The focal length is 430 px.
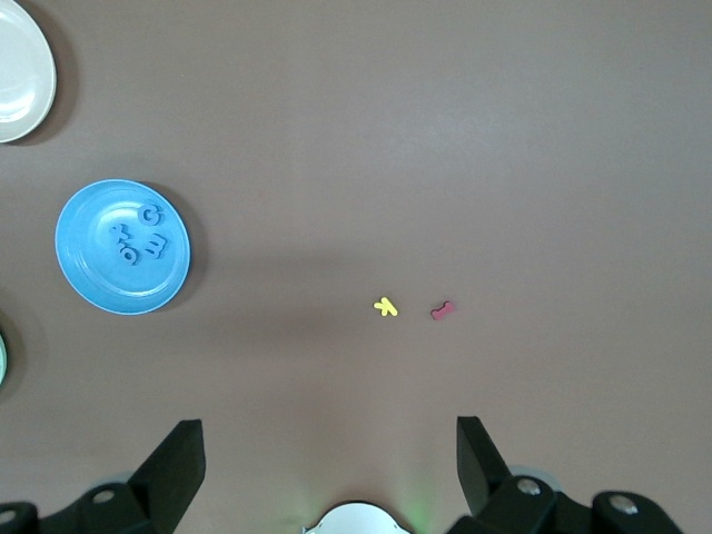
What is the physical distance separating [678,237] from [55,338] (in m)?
0.959

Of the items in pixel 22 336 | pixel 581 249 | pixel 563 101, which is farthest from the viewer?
pixel 22 336

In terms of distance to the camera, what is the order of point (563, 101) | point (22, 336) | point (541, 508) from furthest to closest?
point (22, 336)
point (563, 101)
point (541, 508)

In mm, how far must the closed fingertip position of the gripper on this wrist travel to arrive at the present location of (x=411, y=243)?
484

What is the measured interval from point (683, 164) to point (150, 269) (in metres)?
0.781

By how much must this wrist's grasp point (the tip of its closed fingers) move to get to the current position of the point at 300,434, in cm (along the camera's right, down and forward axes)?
(-8.2, 20.9, 53.2)

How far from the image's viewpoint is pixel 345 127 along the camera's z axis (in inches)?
23.68

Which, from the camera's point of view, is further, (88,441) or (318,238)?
(88,441)

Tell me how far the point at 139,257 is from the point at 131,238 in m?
0.030

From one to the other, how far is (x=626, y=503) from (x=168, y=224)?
2.103ft

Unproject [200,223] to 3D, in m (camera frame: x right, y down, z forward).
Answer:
(-0.232, -0.067, 0.633)

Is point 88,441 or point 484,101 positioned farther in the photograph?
point 88,441

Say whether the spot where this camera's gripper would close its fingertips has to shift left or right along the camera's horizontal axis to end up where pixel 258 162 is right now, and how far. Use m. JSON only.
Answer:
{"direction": "left", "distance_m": 0.132}

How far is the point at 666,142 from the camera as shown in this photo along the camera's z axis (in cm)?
59.3

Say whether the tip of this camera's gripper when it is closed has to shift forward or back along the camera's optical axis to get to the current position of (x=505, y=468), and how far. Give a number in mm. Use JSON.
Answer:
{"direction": "back", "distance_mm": 51}

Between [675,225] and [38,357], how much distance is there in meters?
0.994

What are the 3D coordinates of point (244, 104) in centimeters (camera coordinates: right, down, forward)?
(-16.0, -23.0, 59.9)

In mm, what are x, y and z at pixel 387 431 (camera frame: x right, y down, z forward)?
(47, 261, 690)

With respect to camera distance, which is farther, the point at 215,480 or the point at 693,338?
the point at 215,480

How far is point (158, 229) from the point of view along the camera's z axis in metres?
0.629

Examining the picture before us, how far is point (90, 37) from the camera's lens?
587 mm

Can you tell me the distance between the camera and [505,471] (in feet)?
0.370

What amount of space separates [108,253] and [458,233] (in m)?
0.518

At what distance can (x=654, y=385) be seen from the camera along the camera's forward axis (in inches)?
26.11

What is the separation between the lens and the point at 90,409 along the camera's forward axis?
699mm

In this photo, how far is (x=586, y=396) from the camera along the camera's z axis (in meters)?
0.669

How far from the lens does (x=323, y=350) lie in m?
0.667
